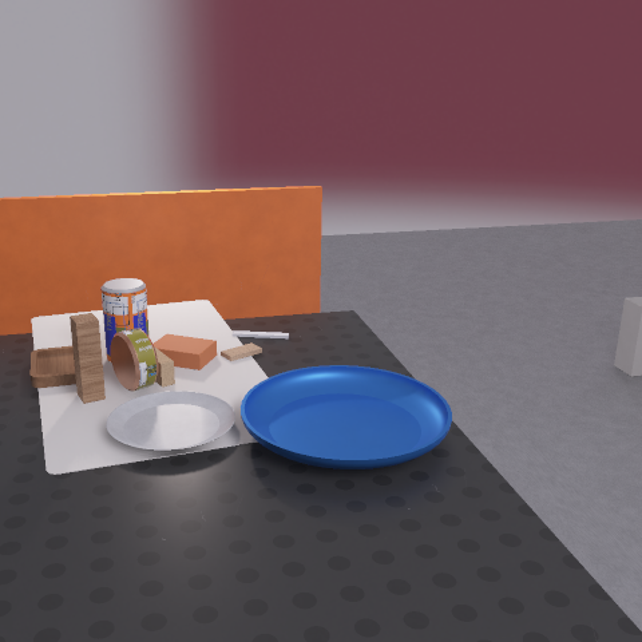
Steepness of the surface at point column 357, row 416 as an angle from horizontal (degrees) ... 0 degrees
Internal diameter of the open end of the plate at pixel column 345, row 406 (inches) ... 10.0 in
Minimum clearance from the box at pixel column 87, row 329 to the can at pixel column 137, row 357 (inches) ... 1.2 in
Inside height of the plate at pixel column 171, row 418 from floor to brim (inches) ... 0.4 in
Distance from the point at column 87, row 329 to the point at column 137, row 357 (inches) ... 3.0 in
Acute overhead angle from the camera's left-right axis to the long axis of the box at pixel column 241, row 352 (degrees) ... 39 degrees
